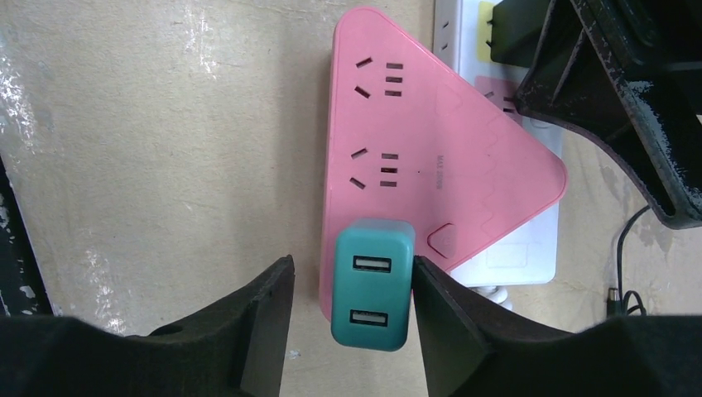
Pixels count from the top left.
Q1. Viewing the camera frame through a mirror by mistake, on which side of the gripper would the white power strip located at [515, 262] seem to be, right or left?
A1. left

Q2. If the camera panned right, would the white power strip located at [515, 262]'s distance from the centre of the view grow?
A2. no

